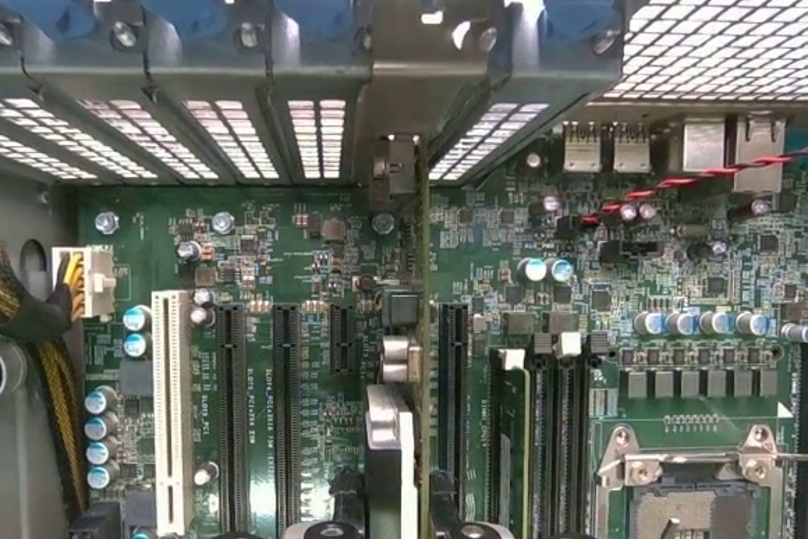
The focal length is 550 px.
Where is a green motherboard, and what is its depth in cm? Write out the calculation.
Pixel: (296, 284)
Edges: (85, 323), (798, 405)
Size in the image = √((798 − 85)² + (405 − 323)²) = 718 px
Actual size ≈ 27.7 cm
Distance from the camera = focal length × actual size / size in the image = 550 × 27.7 / 718 = 21.2 cm
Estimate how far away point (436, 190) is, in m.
0.205
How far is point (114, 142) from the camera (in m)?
0.139
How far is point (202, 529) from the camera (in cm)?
20.5
